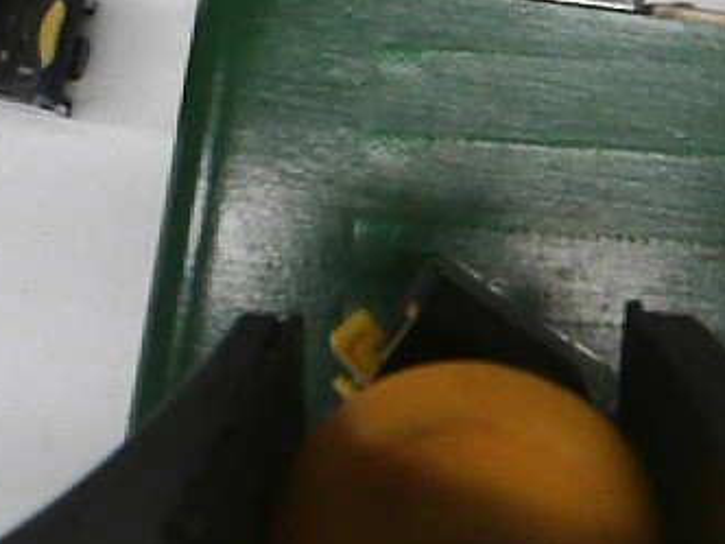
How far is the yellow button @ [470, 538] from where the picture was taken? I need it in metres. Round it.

0.10

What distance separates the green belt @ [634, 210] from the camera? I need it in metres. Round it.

0.18

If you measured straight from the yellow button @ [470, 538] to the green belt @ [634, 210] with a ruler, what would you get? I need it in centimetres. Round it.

9

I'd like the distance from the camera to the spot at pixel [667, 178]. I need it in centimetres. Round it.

18

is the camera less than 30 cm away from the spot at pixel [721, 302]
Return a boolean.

true

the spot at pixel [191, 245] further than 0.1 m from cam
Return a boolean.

true

